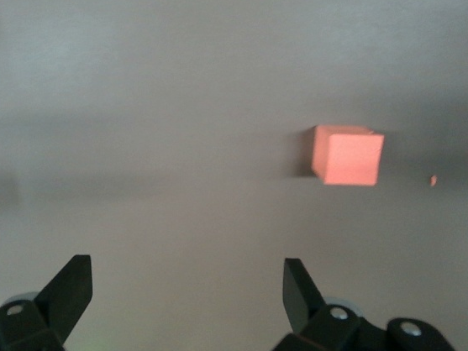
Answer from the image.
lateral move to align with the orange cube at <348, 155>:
6.6 inches right.
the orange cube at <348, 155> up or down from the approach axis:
Up.
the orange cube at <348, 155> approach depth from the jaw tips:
8.2 inches.
